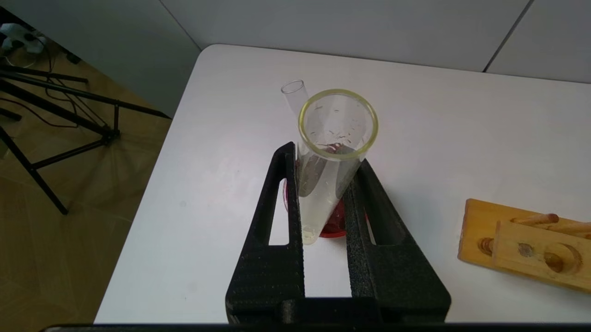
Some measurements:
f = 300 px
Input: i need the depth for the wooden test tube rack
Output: Approx. 0.217 m
